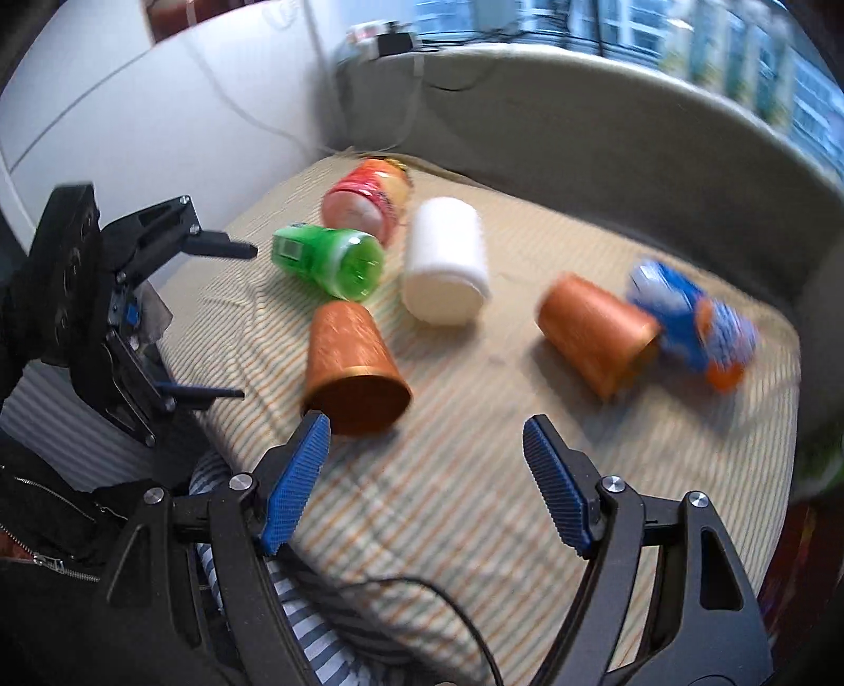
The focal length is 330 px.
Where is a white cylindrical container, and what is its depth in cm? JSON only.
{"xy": [447, 267], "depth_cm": 22.4}
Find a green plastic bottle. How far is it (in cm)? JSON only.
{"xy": [330, 261], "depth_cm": 26.5}
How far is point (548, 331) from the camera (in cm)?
22.4
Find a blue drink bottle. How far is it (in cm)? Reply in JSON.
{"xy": [691, 317], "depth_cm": 17.5}
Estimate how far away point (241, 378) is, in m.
0.269
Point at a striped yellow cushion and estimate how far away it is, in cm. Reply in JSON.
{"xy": [475, 502], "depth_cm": 18.3}
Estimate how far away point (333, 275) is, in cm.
26.6
